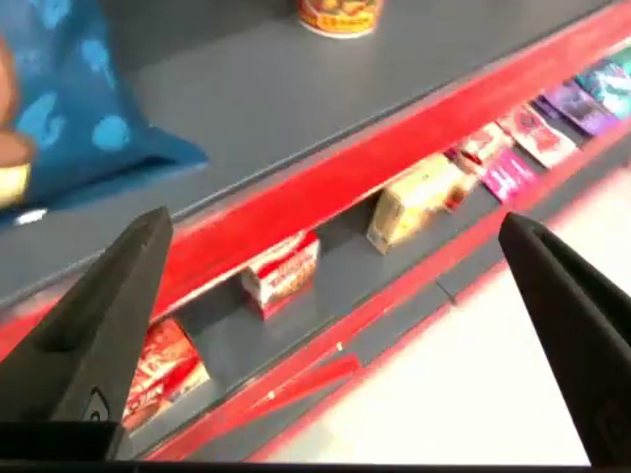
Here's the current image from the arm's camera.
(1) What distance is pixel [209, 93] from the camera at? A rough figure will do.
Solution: 29 cm
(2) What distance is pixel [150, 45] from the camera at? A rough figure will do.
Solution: 31 cm
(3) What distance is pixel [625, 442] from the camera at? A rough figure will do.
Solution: 7 cm
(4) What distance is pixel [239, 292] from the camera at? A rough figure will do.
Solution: 67 cm
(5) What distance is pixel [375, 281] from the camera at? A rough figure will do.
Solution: 71 cm
